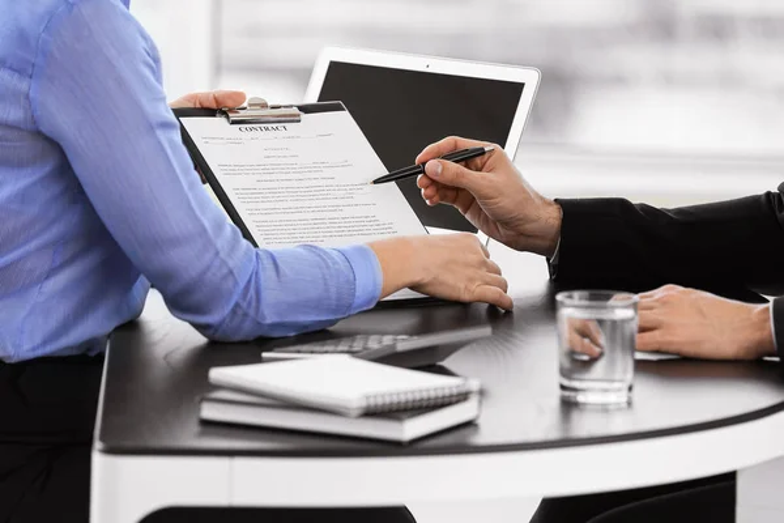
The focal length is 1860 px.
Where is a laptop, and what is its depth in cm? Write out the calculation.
Pixel: (425, 107)
Edge pixels: (310, 84), (522, 128)
Apparent size = sqrt((522 - 310)^2 + (128 - 84)^2) = 217 px
Actual size ≈ 25.9 cm
Depth = focal length * actual size / apparent size = 1860 * 25.9 / 217 = 222.0 cm
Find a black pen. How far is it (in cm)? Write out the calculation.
Pixel: (421, 166)
Edge pixels: (370, 183), (491, 147)
Apparent size = sqrt((491 - 370)^2 + (183 - 147)^2) = 126 px
Actual size ≈ 13.6 cm
Depth = focal length * actual size / apparent size = 1860 * 13.6 / 126 = 200.8 cm
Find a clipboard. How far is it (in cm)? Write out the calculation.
Pixel: (245, 119)
Edge pixels: (201, 174), (341, 102)
Apparent size = sqrt((341 - 201)^2 + (174 - 102)^2) = 157 px
Actual size ≈ 16.9 cm
Depth = focal length * actual size / apparent size = 1860 * 16.9 / 157 = 200.2 cm
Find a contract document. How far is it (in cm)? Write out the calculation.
Pixel: (301, 181)
Edge pixels: (183, 126), (421, 222)
Apparent size = sqrt((421 - 183)^2 + (222 - 126)^2) = 257 px
Actual size ≈ 26.8 cm
Depth = focal length * actual size / apparent size = 1860 * 26.8 / 257 = 194.0 cm
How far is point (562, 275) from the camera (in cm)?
202.5
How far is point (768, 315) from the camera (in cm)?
168.1
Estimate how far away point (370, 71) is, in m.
2.276
